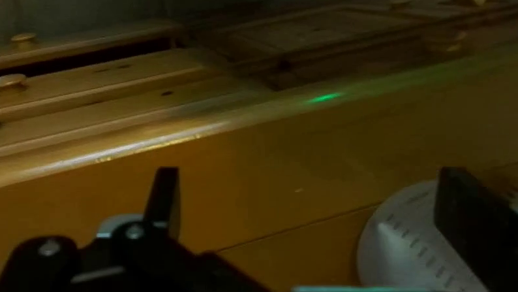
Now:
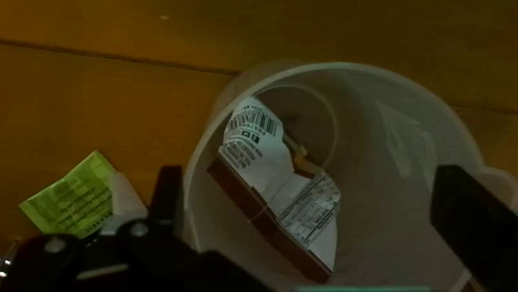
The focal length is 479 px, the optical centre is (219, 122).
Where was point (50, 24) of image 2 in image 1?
[208, 234]
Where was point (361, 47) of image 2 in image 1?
[462, 146]
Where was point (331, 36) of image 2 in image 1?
[438, 148]
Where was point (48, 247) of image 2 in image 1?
on the gripper
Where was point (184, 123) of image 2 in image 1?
[338, 261]
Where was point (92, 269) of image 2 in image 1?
on the gripper
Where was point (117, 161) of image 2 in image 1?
out of view
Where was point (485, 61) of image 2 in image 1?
out of view
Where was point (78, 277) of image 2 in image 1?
on the gripper
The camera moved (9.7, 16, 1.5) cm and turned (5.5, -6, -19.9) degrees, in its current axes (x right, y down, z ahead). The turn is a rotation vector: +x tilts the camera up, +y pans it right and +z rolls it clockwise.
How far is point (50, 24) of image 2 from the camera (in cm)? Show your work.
Match in image 1: (208, 234)
Lens distortion: small
Without the rotation = (208, 234) rotated by (-5.5, 6, 19.9) degrees = (211, 281)
Shift in y = 281 - 24 = 257 px
Pixels from centre = 281 - 122 = 159 px
Depth = (focal length * move down - pixels from centre * move ahead) / shift = (479 * 16 - 159 * 1.5) / 257 = (7664 - 238.5) / 257 = 7425.5 / 257 = 28.9 cm
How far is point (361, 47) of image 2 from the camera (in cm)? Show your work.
Match in image 1: (462, 146)
Lens distortion: small
Without the rotation = (462, 146) rotated by (-5.5, 6, 19.9) degrees = (500, 292)
Shift in y = 292 - 47 = 245 px
Pixels from centre = 292 - 122 = 170 px
Depth = (focal length * move down - pixels from centre * move ahead) / shift = (479 * 16 - 170 * 1.5) / 245 = (7664 - 255) / 245 = 7409 / 245 = 30.2 cm
